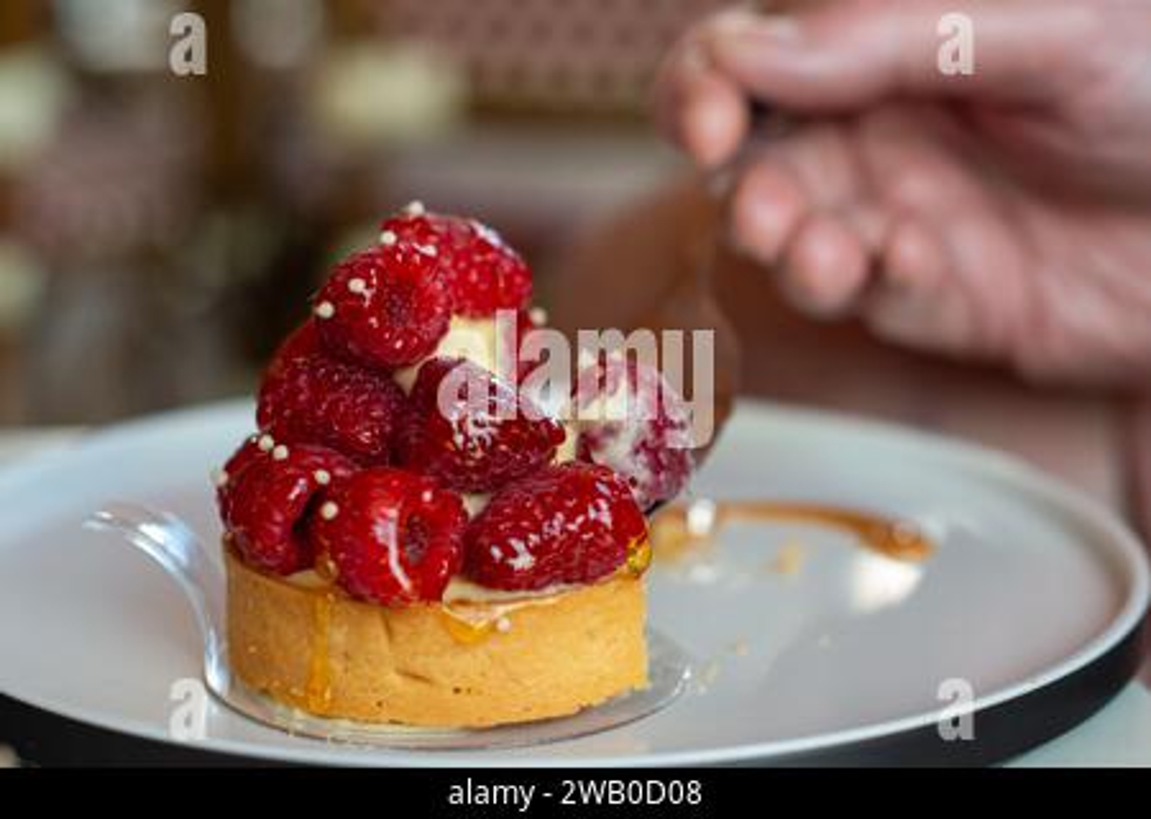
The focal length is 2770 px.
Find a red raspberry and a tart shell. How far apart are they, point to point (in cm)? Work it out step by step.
Red raspberry: pixel (553, 528), depth ≈ 46.6 cm
Tart shell: pixel (436, 651), depth ≈ 47.2 cm
Difference across the image ≈ 2.9 cm
Depth difference = 47.2 - 46.6 = 0.6 cm
Straight-line distance = sqrt(difference across the image^2 + depth difference^2) = sqrt(2.9^2 + 0.6^2) = 3.0 cm
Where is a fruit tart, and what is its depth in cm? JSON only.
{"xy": [433, 502], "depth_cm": 46.2}
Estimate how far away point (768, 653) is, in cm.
50.4
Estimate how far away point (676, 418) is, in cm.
50.8
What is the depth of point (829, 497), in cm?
60.5
